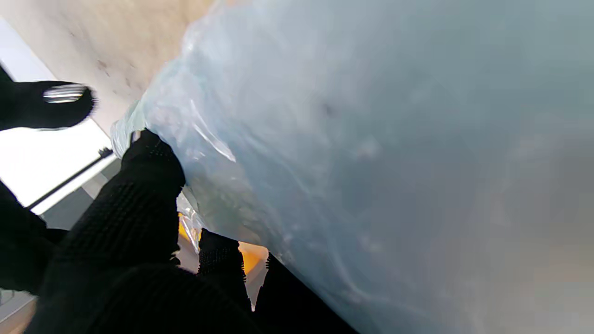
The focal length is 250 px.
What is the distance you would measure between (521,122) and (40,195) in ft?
4.052

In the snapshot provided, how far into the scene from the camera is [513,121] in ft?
0.276

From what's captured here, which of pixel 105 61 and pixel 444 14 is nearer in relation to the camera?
pixel 444 14

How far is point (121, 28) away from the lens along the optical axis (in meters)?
0.238

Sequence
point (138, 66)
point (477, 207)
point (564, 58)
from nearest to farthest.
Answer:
1. point (564, 58)
2. point (477, 207)
3. point (138, 66)

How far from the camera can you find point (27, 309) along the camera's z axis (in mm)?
575

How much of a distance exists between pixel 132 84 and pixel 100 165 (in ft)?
2.710

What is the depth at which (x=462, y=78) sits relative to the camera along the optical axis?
3.22 inches

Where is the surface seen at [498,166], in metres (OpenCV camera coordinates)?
(0.074, -0.003, 0.090)

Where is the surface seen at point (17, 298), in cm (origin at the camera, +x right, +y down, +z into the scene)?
(-66.3, 29.7, 60.0)

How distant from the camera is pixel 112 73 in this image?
0.343 m

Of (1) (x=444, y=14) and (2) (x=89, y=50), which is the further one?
(2) (x=89, y=50)

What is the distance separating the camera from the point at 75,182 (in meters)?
0.920

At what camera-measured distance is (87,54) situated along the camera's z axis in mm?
348

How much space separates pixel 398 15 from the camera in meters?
0.083

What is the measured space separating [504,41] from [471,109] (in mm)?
21

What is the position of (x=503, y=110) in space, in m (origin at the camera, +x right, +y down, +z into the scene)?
(0.071, -0.022, 0.083)

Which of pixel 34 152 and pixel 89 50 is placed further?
pixel 34 152

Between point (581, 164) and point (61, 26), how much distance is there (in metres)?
0.529

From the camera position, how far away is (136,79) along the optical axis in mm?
300

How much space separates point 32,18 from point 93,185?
0.670m

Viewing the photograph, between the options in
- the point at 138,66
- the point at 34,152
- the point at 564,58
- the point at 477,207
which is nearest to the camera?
the point at 564,58

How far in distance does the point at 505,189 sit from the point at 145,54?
293mm
